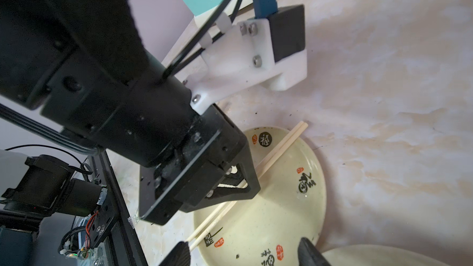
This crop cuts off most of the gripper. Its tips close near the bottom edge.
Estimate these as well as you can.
Question: Exercise: find the lateral displacement from the fingertips to the cream plate at x=248, y=250. Tell me briefly.
Answer: Best guess: 4 mm to the right.

Question: I need the approach-axis distance from the fingertips to the cream plate at x=248, y=250. Tell me briefly.
Answer: 52 mm from the fingertips.

